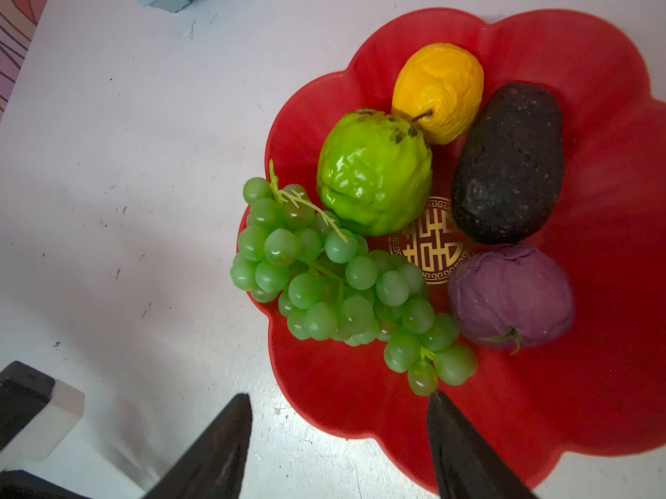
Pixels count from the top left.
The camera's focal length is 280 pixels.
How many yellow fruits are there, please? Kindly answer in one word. One
Relative to the bumpy bright green fruit @ 372,173, how far back does the spot at pixel 183,367 sit? A rough figure will do. 11cm
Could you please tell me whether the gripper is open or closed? It is open.
Is the dull purple ball @ 512,298 nearer to the camera than the spot at pixel 288,368, or the other way round? the dull purple ball @ 512,298
Which would the camera see as farther away: the small yellow round fruit @ 439,90 or the spot at pixel 16,147? the spot at pixel 16,147
The spot at pixel 89,297 vs the spot at pixel 344,478, which is nearer the lens? the spot at pixel 344,478
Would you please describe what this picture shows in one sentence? A gripper is positioned near a red scalloped dish on a pale surface, holding a bunch of green grapes, a bumpy green fruit, a yellow fruit, a dark avocado-like item and a round purple item.
